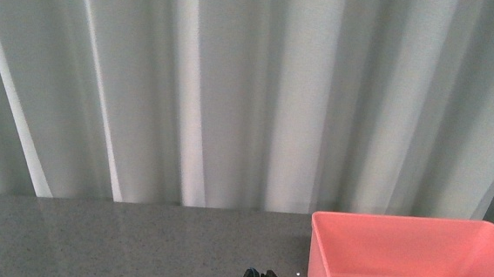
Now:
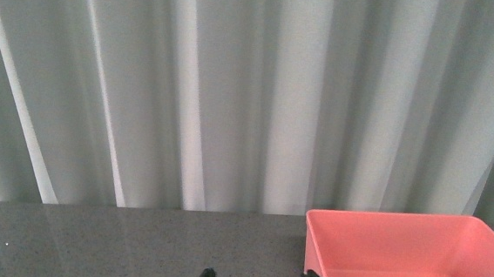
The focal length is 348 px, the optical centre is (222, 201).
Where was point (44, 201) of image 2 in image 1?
[38, 194]
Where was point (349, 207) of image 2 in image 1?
[356, 206]
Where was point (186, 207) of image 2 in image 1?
[185, 203]
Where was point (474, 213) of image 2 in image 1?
[486, 214]
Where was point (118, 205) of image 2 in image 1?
[115, 199]
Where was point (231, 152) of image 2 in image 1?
[233, 147]
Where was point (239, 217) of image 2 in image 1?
[240, 214]
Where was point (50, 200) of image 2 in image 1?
[44, 193]
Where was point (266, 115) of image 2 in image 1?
[270, 109]
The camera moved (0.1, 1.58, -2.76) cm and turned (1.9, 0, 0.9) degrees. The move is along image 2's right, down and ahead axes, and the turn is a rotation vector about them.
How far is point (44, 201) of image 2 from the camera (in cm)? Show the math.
In image 1: (38, 194)
Lens distortion: small
Without the rotation = (38, 194) rotated by (-1.9, 0, -0.9) degrees = (38, 208)
Parallax in y = 208 − 201 = 7 px, too small to triangulate
Depth ≈ 73.5 cm
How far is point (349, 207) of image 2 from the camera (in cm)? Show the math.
In image 1: (356, 206)
Lens distortion: small
Without the rotation = (356, 206) rotated by (-1.9, 0, -0.9) degrees = (356, 215)
Parallax in y = 215 − 207 = 8 px, too small to triangulate
Depth ≈ 70.9 cm
